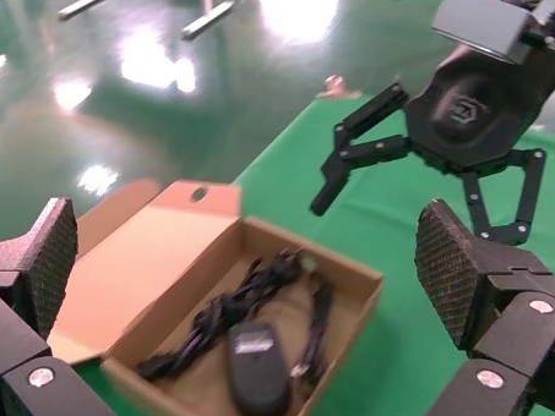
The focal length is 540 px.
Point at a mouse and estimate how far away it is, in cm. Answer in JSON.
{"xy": [259, 364], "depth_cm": 50.2}
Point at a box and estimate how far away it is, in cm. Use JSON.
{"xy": [348, 278], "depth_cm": 57.9}
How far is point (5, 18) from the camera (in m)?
3.603
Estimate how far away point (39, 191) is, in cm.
214.2
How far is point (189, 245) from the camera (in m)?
0.639
